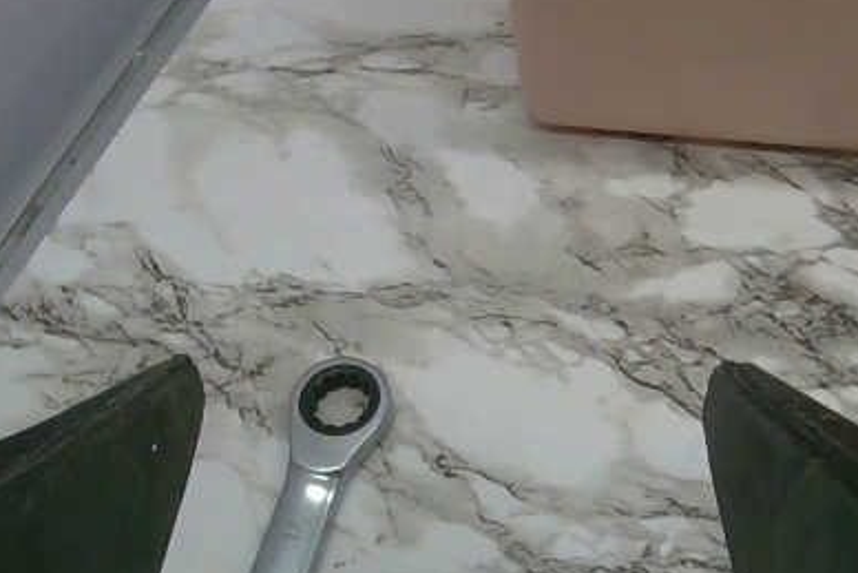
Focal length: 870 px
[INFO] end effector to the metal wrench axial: 5 cm.
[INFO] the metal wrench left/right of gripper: Left.
